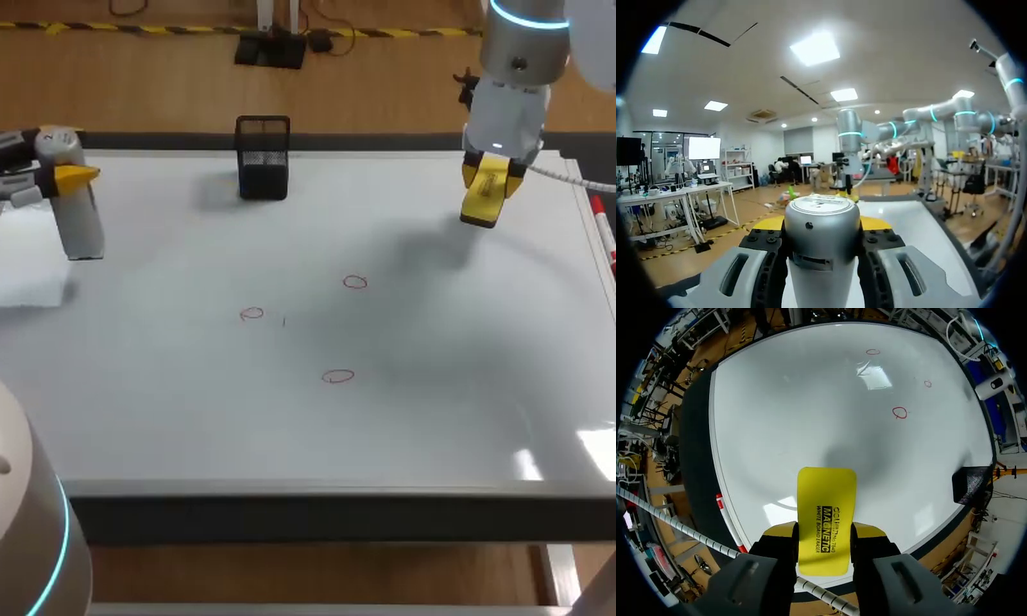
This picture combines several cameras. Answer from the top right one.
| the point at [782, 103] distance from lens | 3.5 metres |
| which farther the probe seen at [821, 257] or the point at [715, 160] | the point at [715, 160] |
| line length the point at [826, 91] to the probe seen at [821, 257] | 3.4 metres |
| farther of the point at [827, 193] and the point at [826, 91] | the point at [827, 193] |
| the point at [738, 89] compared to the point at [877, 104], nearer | the point at [738, 89] |
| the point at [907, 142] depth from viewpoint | 1.5 metres |
